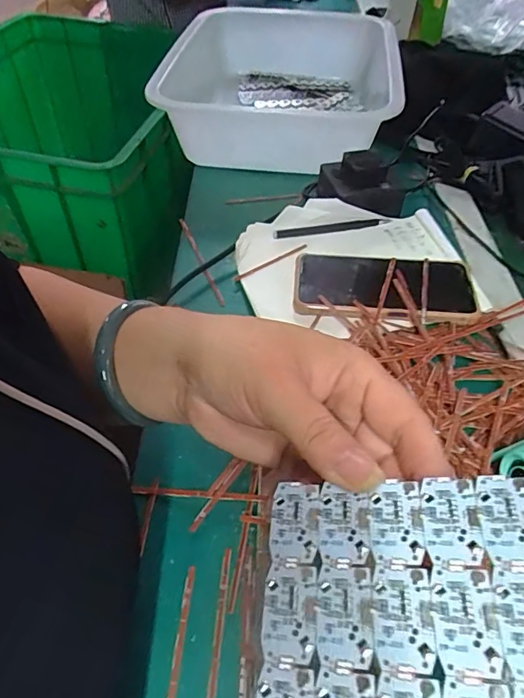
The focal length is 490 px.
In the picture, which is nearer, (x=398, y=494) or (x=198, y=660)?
(x=398, y=494)

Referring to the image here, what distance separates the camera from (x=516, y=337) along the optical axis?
43.2cm

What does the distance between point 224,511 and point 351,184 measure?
14.26 inches

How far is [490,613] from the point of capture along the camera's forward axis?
147 mm

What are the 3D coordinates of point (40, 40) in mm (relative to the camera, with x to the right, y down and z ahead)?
(-544, -756, 1202)

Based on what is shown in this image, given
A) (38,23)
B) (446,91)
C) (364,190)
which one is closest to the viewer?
(364,190)

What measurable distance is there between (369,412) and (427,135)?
60.5cm

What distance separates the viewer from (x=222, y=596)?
295mm

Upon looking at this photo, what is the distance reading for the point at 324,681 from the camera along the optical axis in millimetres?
149

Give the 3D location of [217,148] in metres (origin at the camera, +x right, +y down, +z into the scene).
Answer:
(-0.055, -0.249, 0.609)

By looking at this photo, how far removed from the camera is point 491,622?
0.15 metres

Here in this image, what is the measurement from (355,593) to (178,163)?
0.91m

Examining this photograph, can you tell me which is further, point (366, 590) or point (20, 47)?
point (20, 47)

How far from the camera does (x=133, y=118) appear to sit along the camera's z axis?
131.2cm

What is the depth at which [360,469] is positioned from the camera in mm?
180

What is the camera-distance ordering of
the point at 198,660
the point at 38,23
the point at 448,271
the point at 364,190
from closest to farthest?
the point at 198,660 → the point at 448,271 → the point at 364,190 → the point at 38,23

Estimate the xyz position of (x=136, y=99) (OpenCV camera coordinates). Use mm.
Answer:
(-324, -646, 1270)

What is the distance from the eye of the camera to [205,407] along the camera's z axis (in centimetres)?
23.3

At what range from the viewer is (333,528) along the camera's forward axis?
176 millimetres

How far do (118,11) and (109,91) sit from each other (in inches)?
8.43

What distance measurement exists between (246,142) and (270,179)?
64 millimetres

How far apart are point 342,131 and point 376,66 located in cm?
28.5
